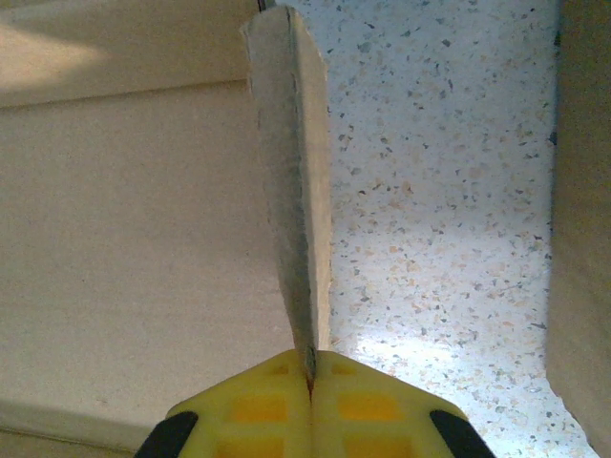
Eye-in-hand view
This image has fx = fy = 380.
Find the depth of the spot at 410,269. About 143 mm.
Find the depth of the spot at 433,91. About 129 mm.
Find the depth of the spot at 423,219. About 139 mm.
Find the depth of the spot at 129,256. About 153 mm.
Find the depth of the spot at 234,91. About 130 mm.
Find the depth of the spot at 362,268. About 147 mm.
